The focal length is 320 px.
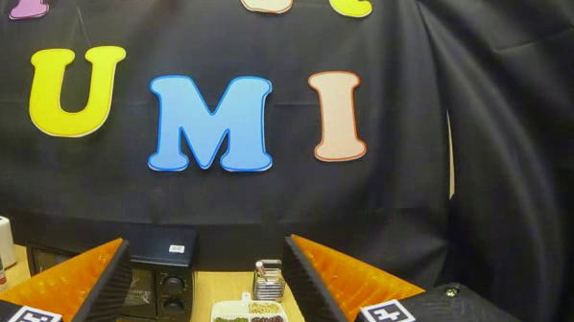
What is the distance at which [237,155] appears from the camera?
835 mm

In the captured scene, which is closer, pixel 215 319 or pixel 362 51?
pixel 215 319

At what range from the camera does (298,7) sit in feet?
2.988

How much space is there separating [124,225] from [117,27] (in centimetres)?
70.3

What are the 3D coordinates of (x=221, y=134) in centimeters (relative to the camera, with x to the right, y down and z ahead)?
(-17.9, -8.1, 82.6)

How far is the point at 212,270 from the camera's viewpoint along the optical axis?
0.856m

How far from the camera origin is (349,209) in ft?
3.012

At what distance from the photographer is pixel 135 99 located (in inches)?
30.73

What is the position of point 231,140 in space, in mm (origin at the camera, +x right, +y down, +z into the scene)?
(-150, -64, 832)

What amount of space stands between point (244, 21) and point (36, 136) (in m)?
0.780

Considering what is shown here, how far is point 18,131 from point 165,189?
0.533 m

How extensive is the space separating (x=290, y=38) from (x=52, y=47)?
2.583 feet

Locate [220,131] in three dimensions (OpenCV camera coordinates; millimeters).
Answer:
(-182, -90, 825)

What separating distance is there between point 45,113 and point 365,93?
100.2 centimetres

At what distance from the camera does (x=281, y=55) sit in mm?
879

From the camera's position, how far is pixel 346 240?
920 millimetres

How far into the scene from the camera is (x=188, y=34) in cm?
81.5

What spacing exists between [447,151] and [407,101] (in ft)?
0.817

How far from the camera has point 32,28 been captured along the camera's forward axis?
685 millimetres

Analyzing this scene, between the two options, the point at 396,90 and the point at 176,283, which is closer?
the point at 176,283
